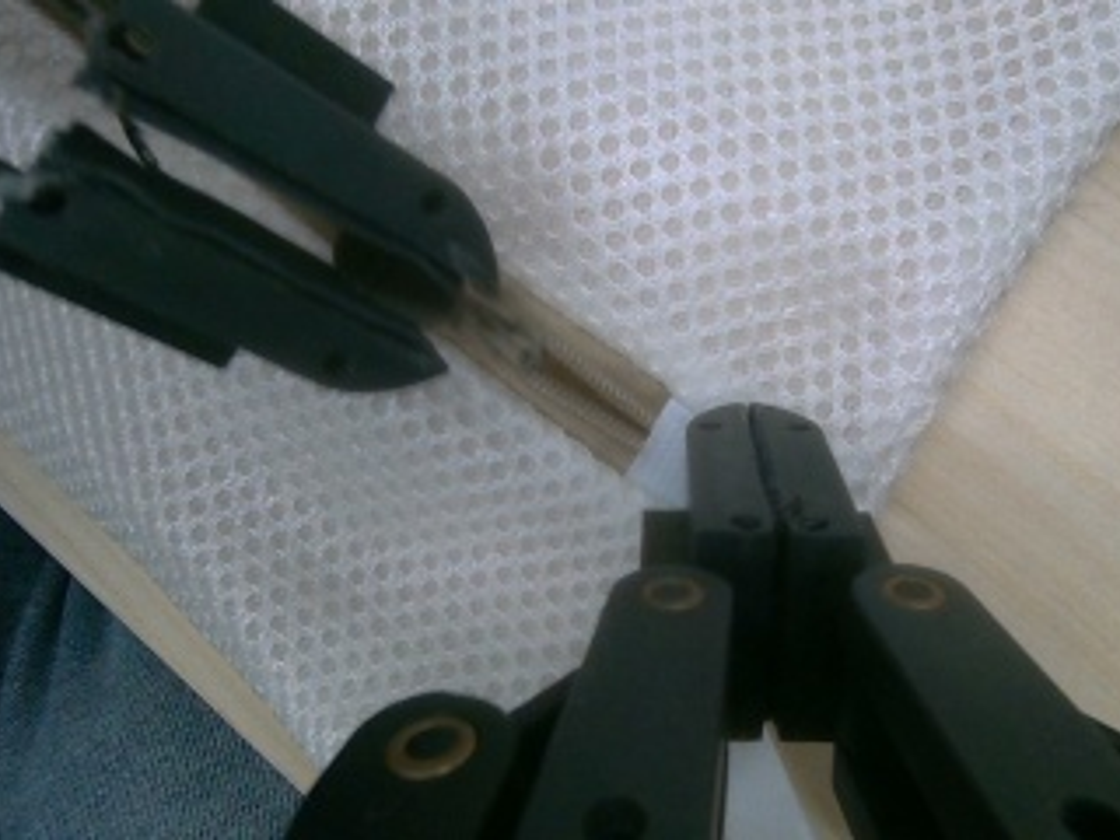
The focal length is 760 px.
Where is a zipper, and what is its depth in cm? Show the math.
Position in the image: (526, 344)
Endpoints: (526, 400), (580, 327)
Size in pixels = sqrt((580 - 526)^2 + (400 - 327)^2) = 91 px
Physical size ≈ 1.3 cm
Distance = focal length * physical size / size in pixels = 760 * 1.3 / 91 = 10.9 cm
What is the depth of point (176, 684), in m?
0.164
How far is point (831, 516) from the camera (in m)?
0.067
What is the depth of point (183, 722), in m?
0.160
